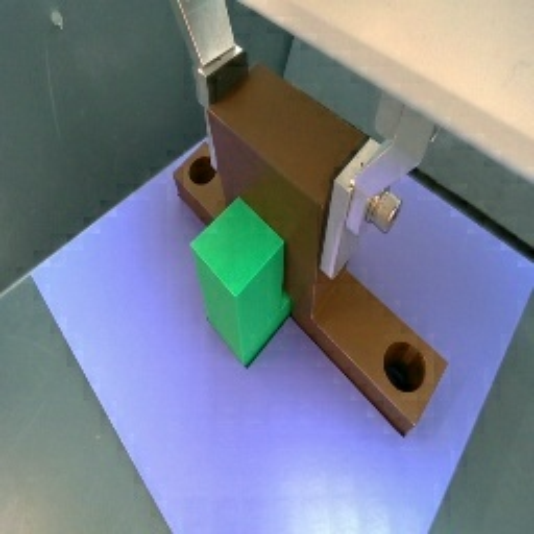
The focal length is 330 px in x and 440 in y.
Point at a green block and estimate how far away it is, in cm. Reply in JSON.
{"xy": [238, 268], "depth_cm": 14.0}
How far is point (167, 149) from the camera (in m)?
0.327
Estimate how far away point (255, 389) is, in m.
0.169
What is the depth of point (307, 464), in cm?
15.3
